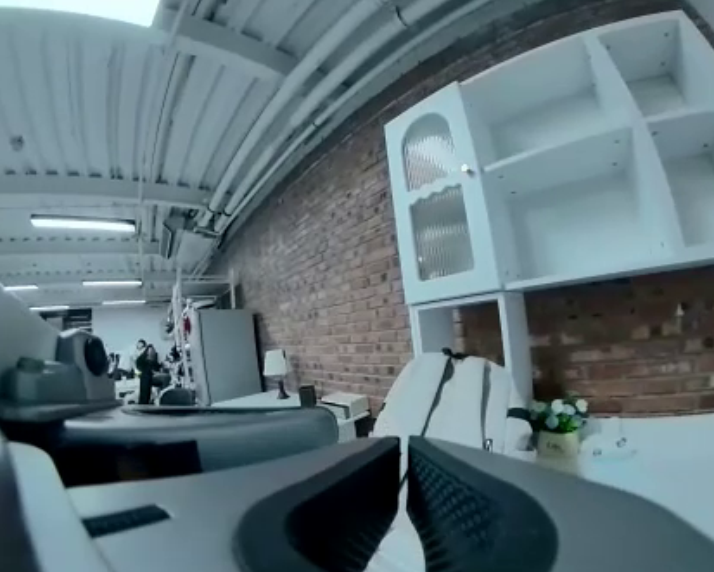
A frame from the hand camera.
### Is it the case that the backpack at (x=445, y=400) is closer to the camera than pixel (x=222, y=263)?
Yes.

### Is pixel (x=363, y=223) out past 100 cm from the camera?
Yes.

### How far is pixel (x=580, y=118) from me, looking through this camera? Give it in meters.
0.580 m.

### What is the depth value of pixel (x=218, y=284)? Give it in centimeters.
303.0 cm.

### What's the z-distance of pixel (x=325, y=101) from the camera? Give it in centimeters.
146.7 cm.

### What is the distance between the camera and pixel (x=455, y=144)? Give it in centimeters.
66.0 cm.

